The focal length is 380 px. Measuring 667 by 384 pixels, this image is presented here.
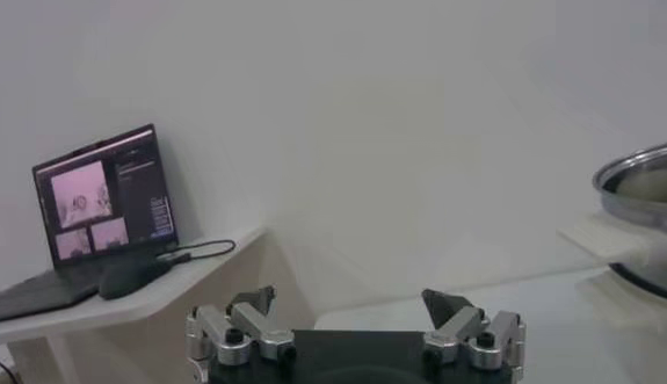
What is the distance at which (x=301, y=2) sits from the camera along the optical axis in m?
0.691

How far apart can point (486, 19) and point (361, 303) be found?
54.9cm

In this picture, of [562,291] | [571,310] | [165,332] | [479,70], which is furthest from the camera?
[165,332]

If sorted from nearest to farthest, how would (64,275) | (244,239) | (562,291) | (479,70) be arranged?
1. (562,291)
2. (479,70)
3. (244,239)
4. (64,275)

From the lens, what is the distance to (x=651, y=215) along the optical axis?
0.275m

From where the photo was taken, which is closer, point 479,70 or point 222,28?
point 479,70

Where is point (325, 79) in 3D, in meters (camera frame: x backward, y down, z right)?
(-0.701, -0.205, -0.014)

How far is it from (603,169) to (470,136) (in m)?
0.275

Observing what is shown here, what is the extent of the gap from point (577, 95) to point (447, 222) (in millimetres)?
286

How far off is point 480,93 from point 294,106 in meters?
0.331

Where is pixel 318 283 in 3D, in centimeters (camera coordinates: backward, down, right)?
(-76.6, 18.5, -3.0)

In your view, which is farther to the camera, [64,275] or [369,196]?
[64,275]

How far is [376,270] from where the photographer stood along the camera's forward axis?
2.392ft

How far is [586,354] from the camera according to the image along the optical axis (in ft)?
1.457

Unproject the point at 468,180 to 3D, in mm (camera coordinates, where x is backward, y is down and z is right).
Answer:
(-661, -20, 234)

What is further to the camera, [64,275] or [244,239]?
[64,275]

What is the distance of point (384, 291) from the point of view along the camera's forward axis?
731 millimetres

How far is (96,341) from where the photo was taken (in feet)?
3.224

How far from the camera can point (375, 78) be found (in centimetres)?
67.7

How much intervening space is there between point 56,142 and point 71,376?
643 mm

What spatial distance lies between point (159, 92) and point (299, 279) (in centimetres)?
48.2

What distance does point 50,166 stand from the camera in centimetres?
87.4

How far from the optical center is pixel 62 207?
871 millimetres
